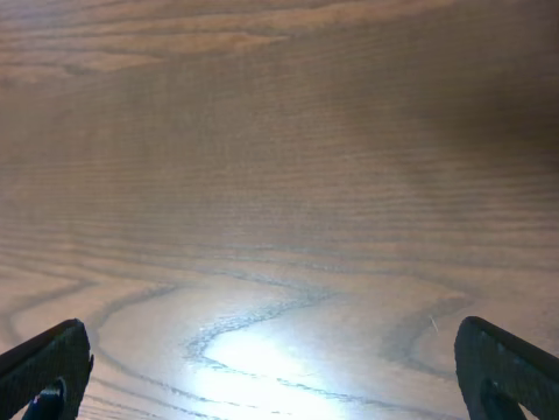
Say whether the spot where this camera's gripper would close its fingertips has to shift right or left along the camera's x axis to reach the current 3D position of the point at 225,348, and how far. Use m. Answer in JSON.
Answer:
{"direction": "left", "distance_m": 0.035}

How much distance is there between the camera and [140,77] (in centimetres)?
30.7

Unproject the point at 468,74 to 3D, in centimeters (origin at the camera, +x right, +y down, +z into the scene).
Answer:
(11.7, -8.4, 23.6)

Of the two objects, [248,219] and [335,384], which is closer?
[335,384]

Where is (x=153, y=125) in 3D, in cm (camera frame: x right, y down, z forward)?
(-10.1, -6.8, 29.9)

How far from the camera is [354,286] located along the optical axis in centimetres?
24.4

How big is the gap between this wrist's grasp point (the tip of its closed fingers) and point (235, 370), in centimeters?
18.6

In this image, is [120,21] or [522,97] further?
[120,21]

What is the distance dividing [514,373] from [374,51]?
22.8cm

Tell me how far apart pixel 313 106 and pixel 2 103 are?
304 millimetres

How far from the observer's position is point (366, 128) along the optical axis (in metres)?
0.251

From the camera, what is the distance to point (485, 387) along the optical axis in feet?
0.266

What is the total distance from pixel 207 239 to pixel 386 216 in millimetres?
126

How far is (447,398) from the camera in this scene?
8.82 inches

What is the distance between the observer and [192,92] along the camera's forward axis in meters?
0.291

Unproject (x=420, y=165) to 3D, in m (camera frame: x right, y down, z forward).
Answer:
(0.088, -0.028, 0.239)

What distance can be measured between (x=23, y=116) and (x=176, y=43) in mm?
167

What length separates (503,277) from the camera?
0.726 ft

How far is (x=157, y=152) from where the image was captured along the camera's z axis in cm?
29.5

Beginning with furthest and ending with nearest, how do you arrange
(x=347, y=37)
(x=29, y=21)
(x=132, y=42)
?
1. (x=29, y=21)
2. (x=132, y=42)
3. (x=347, y=37)

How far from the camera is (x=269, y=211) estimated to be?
0.869 ft

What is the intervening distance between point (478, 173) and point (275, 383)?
18.6cm

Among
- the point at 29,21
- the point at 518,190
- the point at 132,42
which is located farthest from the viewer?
the point at 29,21

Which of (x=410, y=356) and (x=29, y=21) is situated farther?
(x=29, y=21)

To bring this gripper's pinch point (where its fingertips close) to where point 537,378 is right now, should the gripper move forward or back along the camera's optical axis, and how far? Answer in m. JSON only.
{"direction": "back", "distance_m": 0.027}

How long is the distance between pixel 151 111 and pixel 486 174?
244mm

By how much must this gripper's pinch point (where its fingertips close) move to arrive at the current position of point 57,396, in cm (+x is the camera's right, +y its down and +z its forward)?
(-4.7, 0.8, -1.2)
